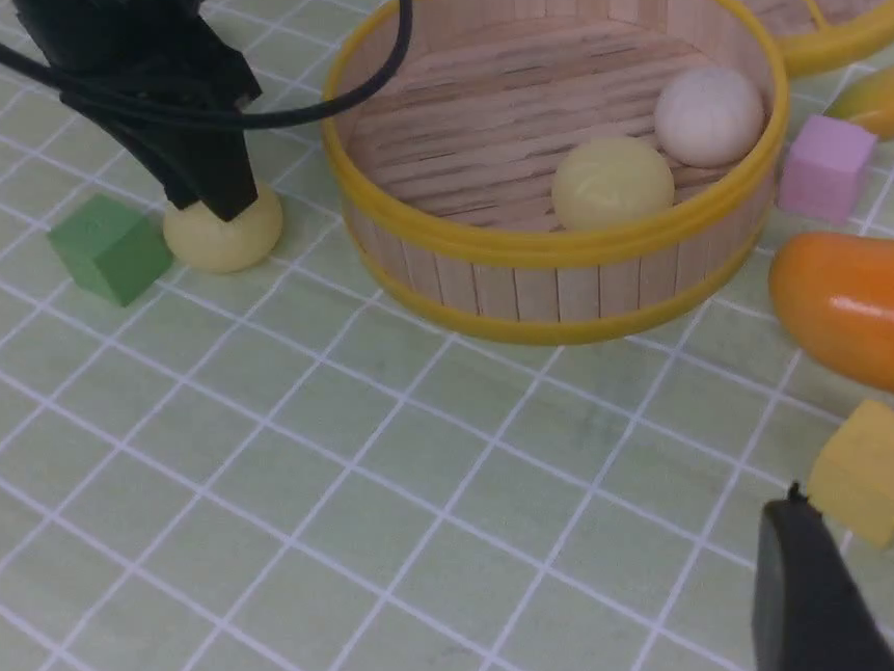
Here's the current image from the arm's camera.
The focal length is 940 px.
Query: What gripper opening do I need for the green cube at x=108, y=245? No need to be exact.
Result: roughly 5 cm
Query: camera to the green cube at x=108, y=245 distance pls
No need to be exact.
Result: roughly 44 cm
